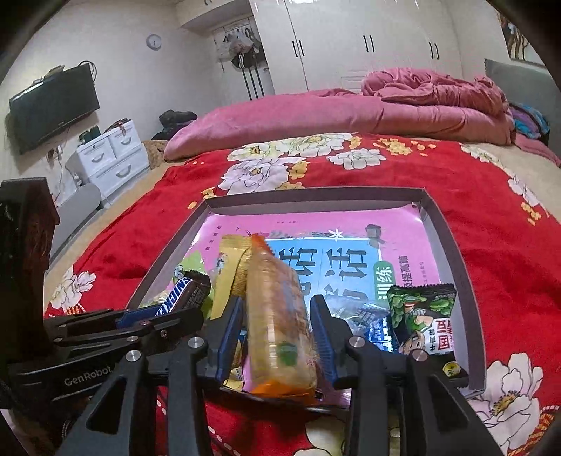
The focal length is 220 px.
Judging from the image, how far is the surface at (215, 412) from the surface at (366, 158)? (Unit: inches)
~15.4 in
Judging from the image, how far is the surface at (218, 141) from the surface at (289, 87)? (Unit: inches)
~83.0 in
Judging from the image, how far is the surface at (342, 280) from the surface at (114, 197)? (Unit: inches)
~60.8 in
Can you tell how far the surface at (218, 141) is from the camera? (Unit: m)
~0.599 m
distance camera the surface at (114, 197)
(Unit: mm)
~1126 mm
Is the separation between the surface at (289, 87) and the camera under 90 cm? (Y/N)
N
